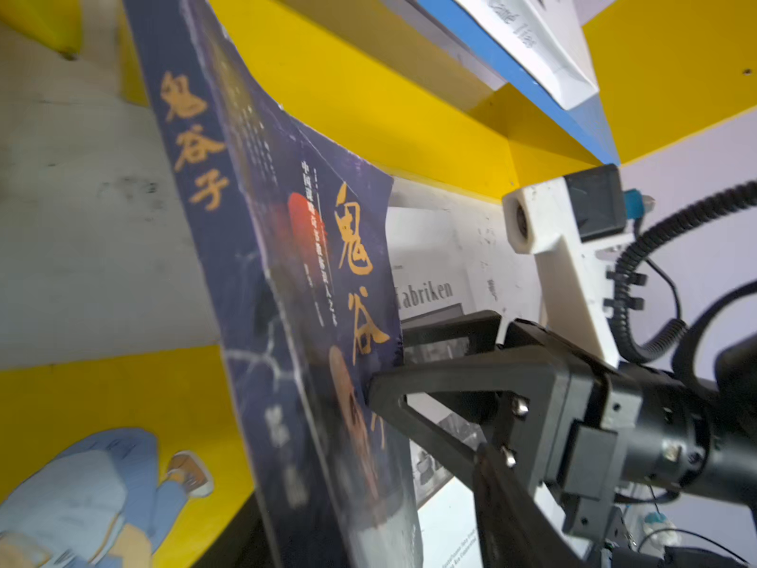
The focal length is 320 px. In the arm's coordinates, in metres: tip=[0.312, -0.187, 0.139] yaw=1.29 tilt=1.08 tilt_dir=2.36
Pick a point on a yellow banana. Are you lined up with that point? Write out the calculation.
Yellow banana: pixel (47, 20)
Where the gripper would land if lowered vertically: (257, 447)
Error right in the picture ≈ -0.123 m
Error up in the picture ≈ 0.146 m
Picture right, in the arm's axes = (cos(yaw), sin(yaw)) = (cos(1.29), sin(1.29)) = (0.277, 0.961)
Picture up, in the arm's axes = (-sin(yaw), cos(yaw)) = (-0.961, 0.277)
Move = error right * picture right + error up * picture up = -0.123 * (0.277, 0.961) + 0.146 * (-0.961, 0.277) = (-0.174, -0.078) m
New position = tip + move = (0.312, -0.187) + (-0.174, -0.078) = (0.138, -0.265) m
Distance to move = sqrt((-0.174)^2 + (-0.078)^2) = 0.191 m
Lined up (within 0.02 m)? 0.191 >= 0.02, so no
